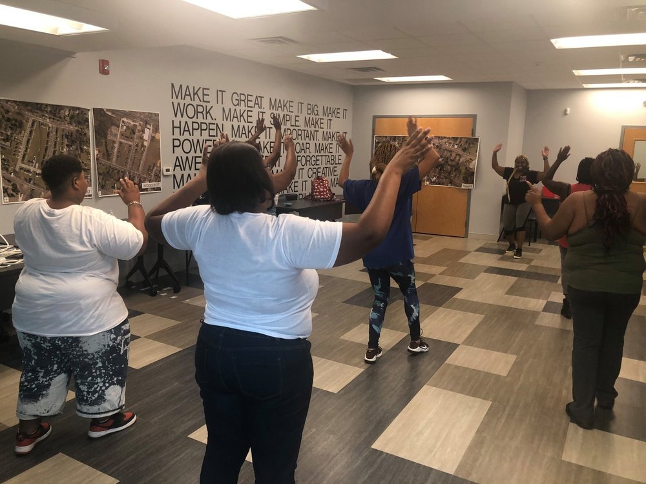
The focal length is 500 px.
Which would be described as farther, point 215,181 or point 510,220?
point 510,220

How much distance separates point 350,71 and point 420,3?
3709mm

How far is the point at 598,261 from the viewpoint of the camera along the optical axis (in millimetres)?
2578

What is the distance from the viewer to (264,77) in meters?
7.15

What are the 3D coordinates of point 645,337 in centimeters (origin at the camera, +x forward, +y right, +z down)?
(423, 276, 82)

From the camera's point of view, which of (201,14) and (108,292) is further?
(201,14)

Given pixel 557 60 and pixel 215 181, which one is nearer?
pixel 215 181

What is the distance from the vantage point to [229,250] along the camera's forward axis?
1.39 metres

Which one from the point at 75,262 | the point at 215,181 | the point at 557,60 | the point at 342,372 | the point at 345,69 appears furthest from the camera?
the point at 345,69

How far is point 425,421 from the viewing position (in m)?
2.86

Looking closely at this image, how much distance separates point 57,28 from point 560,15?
3.94m

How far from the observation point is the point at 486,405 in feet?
10.0

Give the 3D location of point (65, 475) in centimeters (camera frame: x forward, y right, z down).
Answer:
(232, -121, 110)

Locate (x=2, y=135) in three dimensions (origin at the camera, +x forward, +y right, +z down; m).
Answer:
(4.24, -2.75, -0.91)

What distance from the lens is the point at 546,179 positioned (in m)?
3.61

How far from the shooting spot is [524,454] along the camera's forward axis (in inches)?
100.0

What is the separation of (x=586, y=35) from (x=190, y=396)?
4710 millimetres

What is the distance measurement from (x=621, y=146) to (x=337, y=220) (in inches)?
206

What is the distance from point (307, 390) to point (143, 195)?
15.5ft

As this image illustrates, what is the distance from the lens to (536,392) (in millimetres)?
3219

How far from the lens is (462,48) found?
544 cm

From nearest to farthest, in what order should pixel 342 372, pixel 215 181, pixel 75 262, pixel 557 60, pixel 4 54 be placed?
pixel 215 181 → pixel 75 262 → pixel 342 372 → pixel 4 54 → pixel 557 60

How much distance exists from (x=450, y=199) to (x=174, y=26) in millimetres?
6085
